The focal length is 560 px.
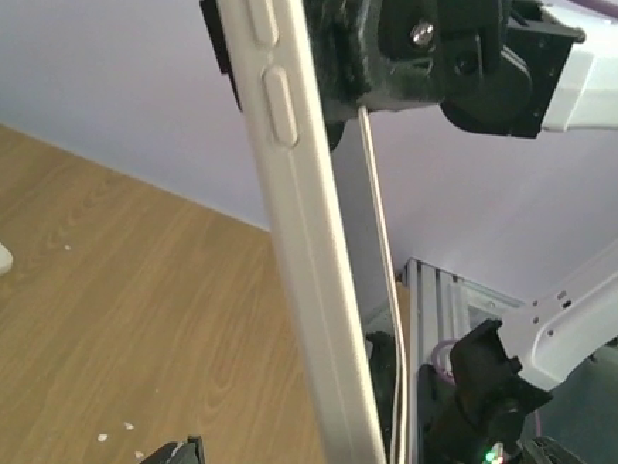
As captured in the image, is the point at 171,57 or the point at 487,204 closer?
the point at 171,57

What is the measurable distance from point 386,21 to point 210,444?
1.307ft

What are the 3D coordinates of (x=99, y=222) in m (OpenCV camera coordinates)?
(-0.230, -0.009, 0.635)

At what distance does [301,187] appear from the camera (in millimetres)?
89

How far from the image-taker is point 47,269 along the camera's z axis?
21.93 inches

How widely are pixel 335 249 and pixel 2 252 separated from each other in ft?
1.750

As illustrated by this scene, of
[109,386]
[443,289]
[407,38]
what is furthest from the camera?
[443,289]

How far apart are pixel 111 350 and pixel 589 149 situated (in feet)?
1.974

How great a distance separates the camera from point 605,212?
72.7cm

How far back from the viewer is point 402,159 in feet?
2.399

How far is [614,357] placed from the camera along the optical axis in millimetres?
807

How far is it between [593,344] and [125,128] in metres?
0.620

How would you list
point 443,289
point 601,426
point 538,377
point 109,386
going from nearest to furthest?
point 538,377
point 109,386
point 601,426
point 443,289

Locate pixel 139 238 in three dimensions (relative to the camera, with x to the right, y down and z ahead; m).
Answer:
(-0.189, 0.008, 0.639)

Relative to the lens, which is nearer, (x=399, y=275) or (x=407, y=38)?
(x=407, y=38)

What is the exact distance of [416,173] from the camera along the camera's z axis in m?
0.739

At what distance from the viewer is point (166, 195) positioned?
0.719 m

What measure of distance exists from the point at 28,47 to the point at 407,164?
492 millimetres

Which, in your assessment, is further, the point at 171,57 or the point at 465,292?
the point at 465,292

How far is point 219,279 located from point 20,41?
388 millimetres

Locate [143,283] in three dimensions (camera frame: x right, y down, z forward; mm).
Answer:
(-170, 54, 587)

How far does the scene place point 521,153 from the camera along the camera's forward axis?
70.2 cm

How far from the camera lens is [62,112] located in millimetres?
762
